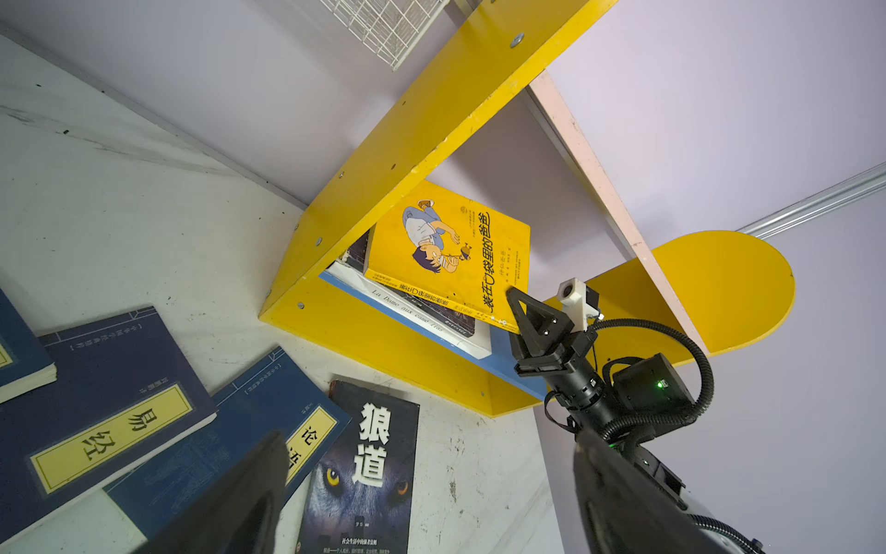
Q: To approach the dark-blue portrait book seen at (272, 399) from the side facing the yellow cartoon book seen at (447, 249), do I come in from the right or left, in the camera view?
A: Right.
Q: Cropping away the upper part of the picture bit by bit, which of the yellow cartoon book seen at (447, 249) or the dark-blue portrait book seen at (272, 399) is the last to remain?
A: The dark-blue portrait book.
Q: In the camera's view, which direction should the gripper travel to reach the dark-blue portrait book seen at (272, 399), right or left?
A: Left.
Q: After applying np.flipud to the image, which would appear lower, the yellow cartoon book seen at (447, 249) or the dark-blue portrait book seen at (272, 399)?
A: The yellow cartoon book.
